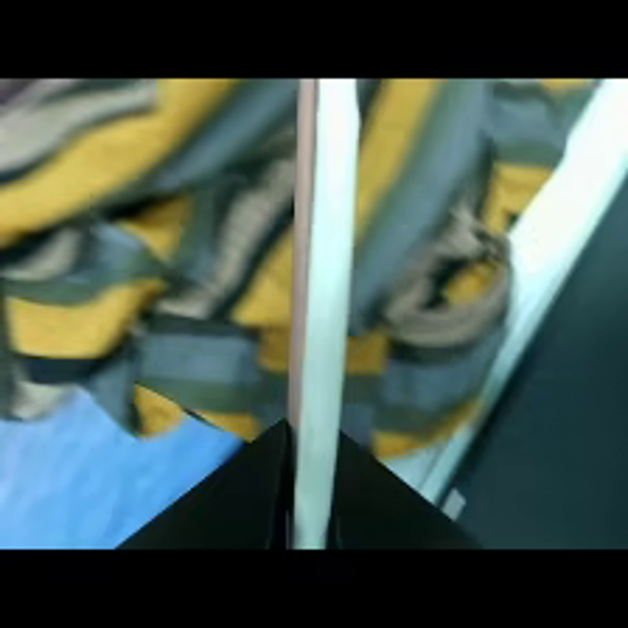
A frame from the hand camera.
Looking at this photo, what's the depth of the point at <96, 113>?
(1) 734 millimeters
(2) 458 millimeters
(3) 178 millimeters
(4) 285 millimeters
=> 4
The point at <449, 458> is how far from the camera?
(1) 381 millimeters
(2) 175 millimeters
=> 1
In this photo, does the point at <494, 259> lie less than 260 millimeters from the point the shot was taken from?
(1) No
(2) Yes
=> 1
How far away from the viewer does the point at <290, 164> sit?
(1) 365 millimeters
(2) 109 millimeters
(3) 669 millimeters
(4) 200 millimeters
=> 1
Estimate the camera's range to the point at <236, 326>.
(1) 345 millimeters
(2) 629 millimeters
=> 1
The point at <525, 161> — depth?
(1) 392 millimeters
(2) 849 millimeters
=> 1
